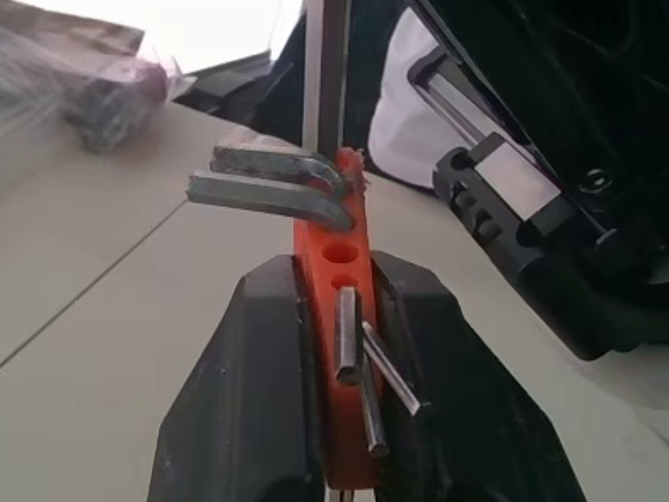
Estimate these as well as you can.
### What's the range from the camera to the spot at pixel [26, 277]? Use centimetres. Reply in plain English.
38.3 cm.

### What's the range from the camera to the hex key holder near [330, 320]? Use centimetres. Reply in plain English.
7.9 cm.

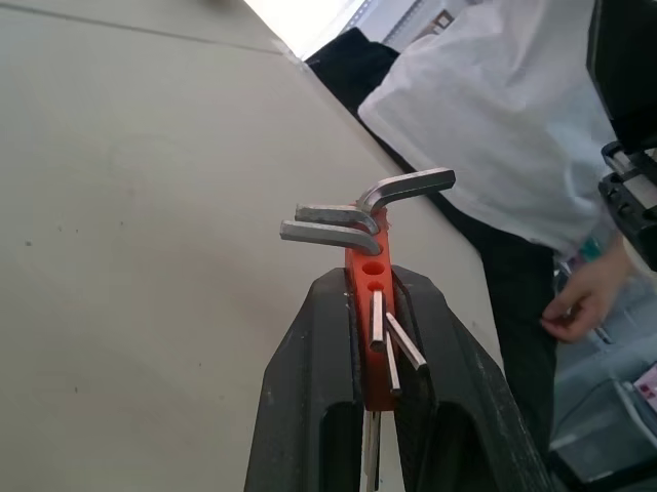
### What's the range from the camera to the loose hex key near [411, 188]? Use centimetres. Reply in plain English.
8.9 cm.

### What's the range from the camera to the spot at pixel [403, 153]? Use centimetres. Reply in plain English.
58.9 cm.

